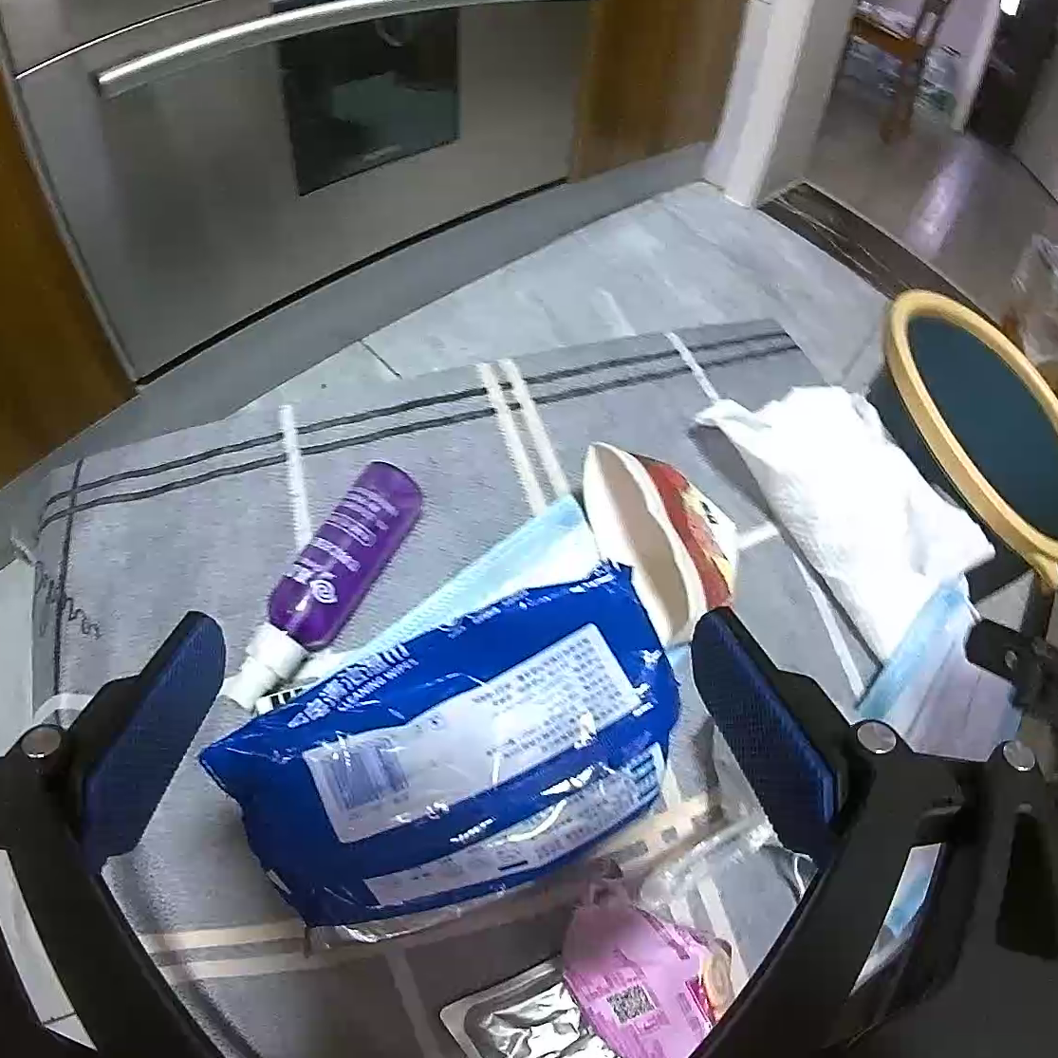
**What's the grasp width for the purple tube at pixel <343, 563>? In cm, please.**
Approximately 3.6 centimetres.

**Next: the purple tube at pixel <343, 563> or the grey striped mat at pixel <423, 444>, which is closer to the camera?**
The purple tube, it seems.

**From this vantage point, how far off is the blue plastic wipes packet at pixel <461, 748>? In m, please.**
Roughly 0.185 metres from the viewpoint.

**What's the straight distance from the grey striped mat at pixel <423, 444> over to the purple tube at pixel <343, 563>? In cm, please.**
I'd say 9.2 centimetres.

